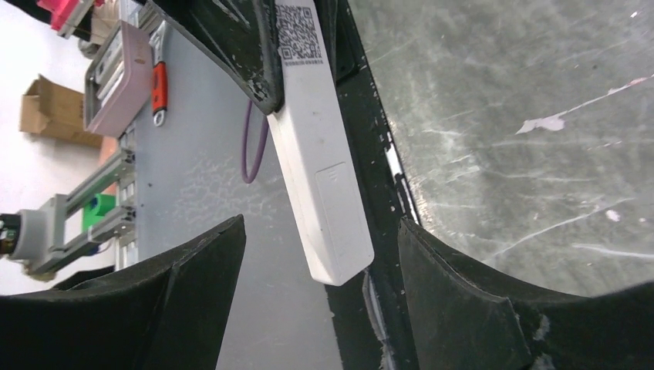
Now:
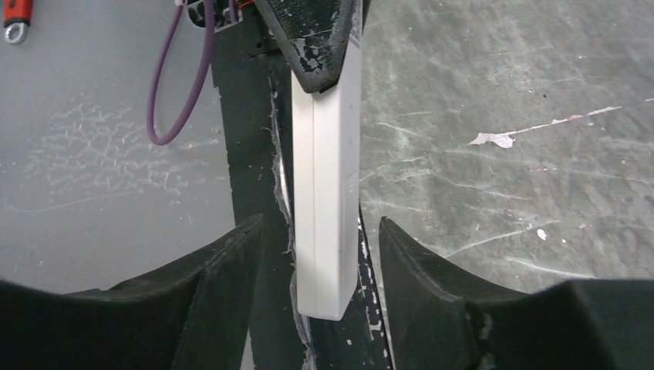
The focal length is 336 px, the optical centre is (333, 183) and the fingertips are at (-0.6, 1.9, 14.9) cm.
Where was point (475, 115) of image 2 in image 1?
[518, 103]
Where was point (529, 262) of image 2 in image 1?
[601, 247]
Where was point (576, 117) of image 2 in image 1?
[637, 81]
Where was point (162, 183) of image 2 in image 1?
[258, 212]
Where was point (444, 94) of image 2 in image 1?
[484, 90]
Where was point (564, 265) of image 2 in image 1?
[646, 247]
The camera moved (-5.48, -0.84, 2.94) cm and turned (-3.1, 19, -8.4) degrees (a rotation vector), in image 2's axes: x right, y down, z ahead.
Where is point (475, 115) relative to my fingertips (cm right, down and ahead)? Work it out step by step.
Same point in image 1: (518, 103)
Lens distortion: small
Corrected for the turn = (518, 103) rotated by (3.1, -19, 8.4) degrees = (402, 111)
Parallax in x = 402 - 475 = -73 px
Pixels from centre = 402 - 333 = 69 px
Depth = (focal length * move right - pixels from centre * move ahead) / parallax = (336 * (-5.48) - 69 * 2.94) / (-73) = (-1841.28 - 202.86) / (-73) = -2044.14 / (-73) = 28.0 cm
Right of the camera = (x - centre x) * depth / focal length = (475 - 333) * 28.0 / 336 = 11.8 cm
Down from the camera = (y - centre y) * depth / focal length = (115 - 183) * 28.0 / 336 = -5.7 cm
Offset = (right, down, depth) - fingertips = (11.8, -5.7, 28.0) - (-0.6, 1.9, 14.9) = (12.4, -7.6, 13.1) cm
Between the fingers? no
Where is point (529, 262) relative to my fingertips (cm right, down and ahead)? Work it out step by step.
Same point in image 1: (601, 247)
Lens distortion: small
Corrected for the turn = (601, 247) rotated by (3.1, -19, 8.4) degrees = (443, 244)
Parallax in x = 443 - 529 = -86 px
Pixels from centre = 443 - 333 = 110 px
Depth = (focal length * move right - pixels from centre * move ahead) / parallax = (336 * (-5.48) - 110 * 2.94) / (-86) = (-1841.28 - 323.4) / (-86) = -2164.68 / (-86) = 25.2 cm
Right of the camera ≈ 14.9 cm
Down from the camera ≈ 6.0 cm
Offset = (right, down, depth) - fingertips = (14.9, 6.0, 25.2) - (-0.6, 1.9, 14.9) = (15.5, 4.1, 10.3) cm
Between the fingers? no
